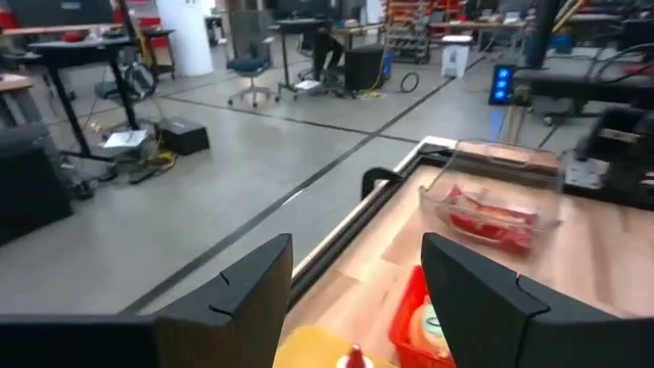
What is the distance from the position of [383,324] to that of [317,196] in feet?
6.215

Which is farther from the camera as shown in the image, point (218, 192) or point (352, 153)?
point (352, 153)

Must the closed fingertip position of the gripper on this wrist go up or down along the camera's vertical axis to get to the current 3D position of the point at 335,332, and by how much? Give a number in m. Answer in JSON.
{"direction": "down", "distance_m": 0.145}

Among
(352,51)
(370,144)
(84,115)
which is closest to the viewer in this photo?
(370,144)

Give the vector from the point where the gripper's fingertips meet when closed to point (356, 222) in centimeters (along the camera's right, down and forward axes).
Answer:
(3.2, 3.7, 42.5)

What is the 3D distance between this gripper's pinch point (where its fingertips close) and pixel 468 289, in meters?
0.040

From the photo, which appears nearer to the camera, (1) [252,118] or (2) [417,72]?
(1) [252,118]

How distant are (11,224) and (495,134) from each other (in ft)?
12.323

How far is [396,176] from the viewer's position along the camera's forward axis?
25.19 inches

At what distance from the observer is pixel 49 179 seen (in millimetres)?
1978

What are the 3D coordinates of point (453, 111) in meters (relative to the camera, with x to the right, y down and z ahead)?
(1.430, -0.874, 3.825)

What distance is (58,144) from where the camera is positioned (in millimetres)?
2719

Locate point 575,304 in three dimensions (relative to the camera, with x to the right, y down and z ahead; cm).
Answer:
(4.6, 2.2, 6.1)

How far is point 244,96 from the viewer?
455.8cm

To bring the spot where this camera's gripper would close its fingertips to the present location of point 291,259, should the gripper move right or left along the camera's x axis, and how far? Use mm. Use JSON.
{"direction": "left", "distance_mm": 21}

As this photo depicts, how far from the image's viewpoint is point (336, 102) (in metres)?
4.257

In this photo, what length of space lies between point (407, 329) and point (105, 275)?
181.5 centimetres

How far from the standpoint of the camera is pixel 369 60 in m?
4.467

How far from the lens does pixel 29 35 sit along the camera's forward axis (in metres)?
2.373

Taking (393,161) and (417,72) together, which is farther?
(417,72)

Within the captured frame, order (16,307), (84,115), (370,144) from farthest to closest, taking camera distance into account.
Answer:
(84,115), (370,144), (16,307)

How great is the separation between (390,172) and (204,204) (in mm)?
1851

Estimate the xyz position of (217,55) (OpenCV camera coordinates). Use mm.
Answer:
(-2148, -2506, 6270)

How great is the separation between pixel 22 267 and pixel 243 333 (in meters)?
2.337

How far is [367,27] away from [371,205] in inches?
196.09

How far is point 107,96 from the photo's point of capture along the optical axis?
9.703 ft

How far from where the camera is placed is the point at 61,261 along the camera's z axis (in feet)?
5.780
